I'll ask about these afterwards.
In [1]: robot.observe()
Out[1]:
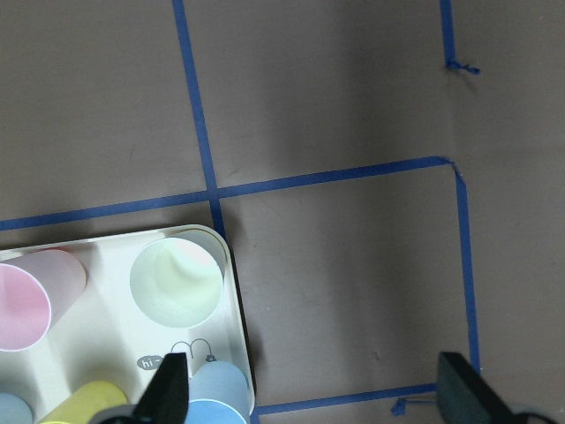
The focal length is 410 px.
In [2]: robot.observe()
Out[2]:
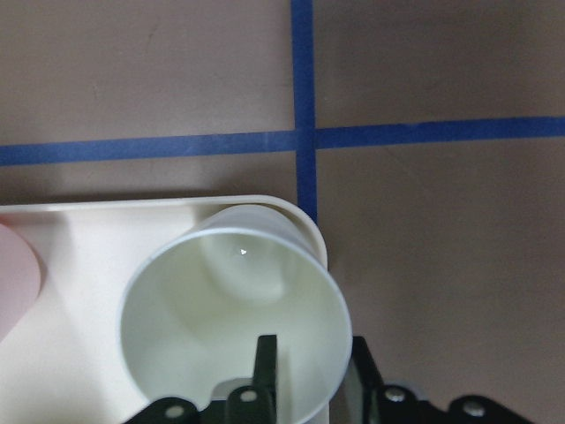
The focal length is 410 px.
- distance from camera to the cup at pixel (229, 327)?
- 20.1 centimetres
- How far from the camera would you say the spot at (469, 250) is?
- 21.7 centimetres
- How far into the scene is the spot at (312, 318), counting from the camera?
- 18.2 centimetres
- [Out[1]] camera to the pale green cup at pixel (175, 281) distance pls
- 40.3 centimetres
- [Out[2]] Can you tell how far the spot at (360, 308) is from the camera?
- 22.4 centimetres
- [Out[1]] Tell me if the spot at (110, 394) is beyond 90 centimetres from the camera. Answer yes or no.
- no
